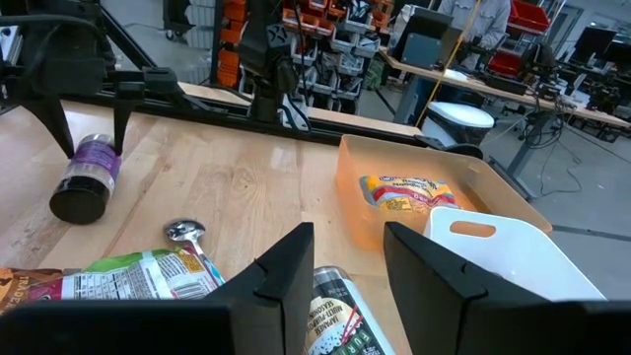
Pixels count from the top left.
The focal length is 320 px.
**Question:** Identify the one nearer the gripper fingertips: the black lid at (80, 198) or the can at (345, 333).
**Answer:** The can

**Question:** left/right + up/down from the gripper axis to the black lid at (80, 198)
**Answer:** Left: 240 mm, down: 69 mm

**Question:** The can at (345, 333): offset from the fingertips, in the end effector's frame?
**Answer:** Right: 9 mm, down: 121 mm, forward: 72 mm

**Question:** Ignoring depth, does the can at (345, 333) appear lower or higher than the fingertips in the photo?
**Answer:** Lower

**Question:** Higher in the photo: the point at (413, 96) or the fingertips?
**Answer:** The point at (413, 96)

